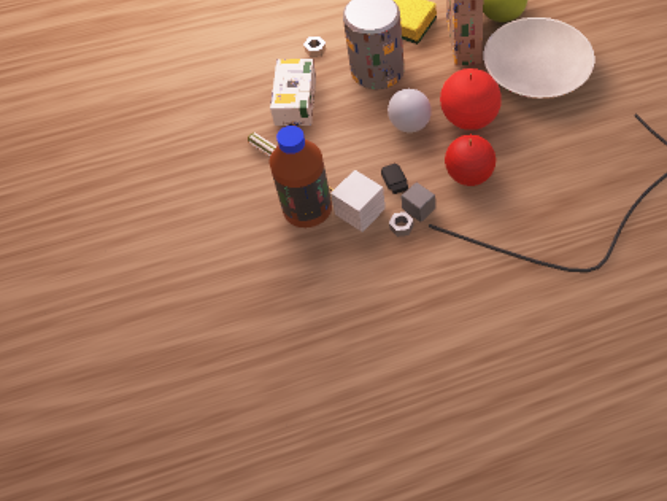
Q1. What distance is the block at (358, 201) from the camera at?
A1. Depth: 1106 mm.

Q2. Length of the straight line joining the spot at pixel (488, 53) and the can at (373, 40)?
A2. About 169 mm, straight-line.

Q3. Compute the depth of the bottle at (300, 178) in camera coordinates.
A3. Looks like 1068 mm.

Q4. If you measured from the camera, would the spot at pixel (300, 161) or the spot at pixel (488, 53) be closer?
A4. The spot at pixel (300, 161) is in front.

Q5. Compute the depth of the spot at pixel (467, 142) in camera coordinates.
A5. It's about 1118 mm away.

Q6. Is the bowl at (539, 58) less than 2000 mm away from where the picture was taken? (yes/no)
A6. Yes

